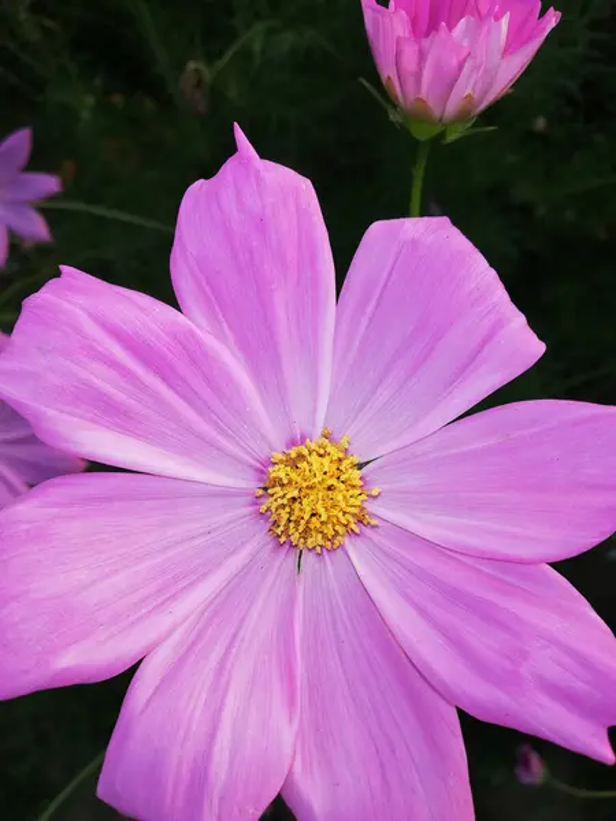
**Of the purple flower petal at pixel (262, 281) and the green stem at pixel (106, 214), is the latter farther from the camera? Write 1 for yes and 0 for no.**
1

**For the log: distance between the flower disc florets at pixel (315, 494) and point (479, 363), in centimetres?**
Estimated: 2.3 centimetres.

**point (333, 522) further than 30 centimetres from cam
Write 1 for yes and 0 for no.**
0

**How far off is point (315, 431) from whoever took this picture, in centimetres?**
Estimated at 14.6 centimetres.

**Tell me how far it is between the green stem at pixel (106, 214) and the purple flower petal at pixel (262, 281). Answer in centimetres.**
Somewhere around 8.6 centimetres.

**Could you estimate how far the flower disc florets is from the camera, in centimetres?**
I'd estimate 14.1 centimetres.

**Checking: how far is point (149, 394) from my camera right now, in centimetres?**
Around 13.7 centimetres.

